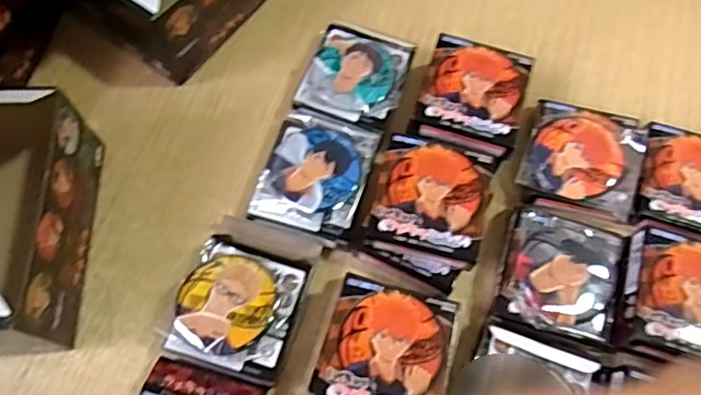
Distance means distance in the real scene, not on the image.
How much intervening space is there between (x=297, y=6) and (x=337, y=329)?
25.1 cm

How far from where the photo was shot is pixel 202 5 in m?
0.384

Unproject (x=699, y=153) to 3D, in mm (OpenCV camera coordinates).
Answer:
(229, -29, 385)

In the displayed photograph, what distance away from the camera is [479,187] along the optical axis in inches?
13.81

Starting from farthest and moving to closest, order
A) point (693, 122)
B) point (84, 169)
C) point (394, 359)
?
point (693, 122)
point (84, 169)
point (394, 359)

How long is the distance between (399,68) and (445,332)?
0.182 metres

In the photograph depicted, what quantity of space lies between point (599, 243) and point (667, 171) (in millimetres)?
74

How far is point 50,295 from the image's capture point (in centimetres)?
32.1

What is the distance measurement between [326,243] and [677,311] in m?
0.202

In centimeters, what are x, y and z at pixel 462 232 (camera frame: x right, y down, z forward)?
(6.4, 2.0, 34.0)

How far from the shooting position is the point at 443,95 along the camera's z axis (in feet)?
1.231

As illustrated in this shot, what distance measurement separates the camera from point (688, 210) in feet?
1.215

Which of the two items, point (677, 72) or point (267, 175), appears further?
point (677, 72)

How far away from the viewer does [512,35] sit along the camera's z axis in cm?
44.4

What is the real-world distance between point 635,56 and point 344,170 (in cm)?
24.8

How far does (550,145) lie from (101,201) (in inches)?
11.47

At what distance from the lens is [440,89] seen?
0.376m

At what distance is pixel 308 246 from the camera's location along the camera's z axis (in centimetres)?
36.7

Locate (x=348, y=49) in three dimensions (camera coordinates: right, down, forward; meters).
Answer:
(-0.001, -0.101, 0.400)

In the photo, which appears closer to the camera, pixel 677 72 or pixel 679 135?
pixel 679 135

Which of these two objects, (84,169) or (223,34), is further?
(223,34)

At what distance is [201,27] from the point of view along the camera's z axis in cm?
39.8

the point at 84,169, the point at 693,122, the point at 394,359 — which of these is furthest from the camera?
the point at 693,122
